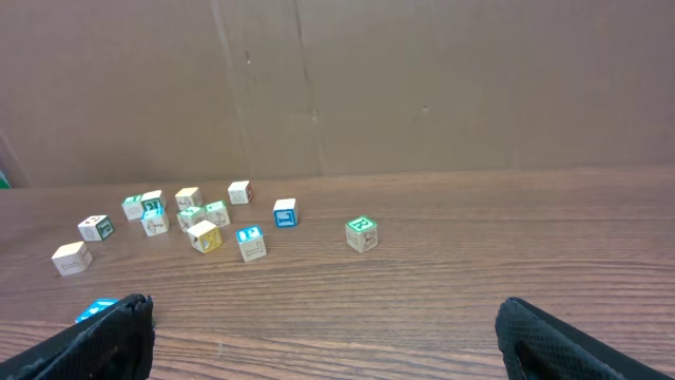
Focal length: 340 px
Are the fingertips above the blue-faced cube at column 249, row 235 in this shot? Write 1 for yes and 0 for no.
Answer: 0
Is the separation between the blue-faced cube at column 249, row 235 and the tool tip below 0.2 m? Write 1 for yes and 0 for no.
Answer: 0
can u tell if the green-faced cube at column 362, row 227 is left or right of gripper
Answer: right
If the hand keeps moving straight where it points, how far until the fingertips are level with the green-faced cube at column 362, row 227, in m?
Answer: about 0.288 m
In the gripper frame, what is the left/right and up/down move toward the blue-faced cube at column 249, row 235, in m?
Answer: left by 0.110 m and down by 0.163 m
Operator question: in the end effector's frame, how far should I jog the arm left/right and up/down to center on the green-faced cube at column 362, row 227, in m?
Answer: right by 0.032 m and down by 0.145 m
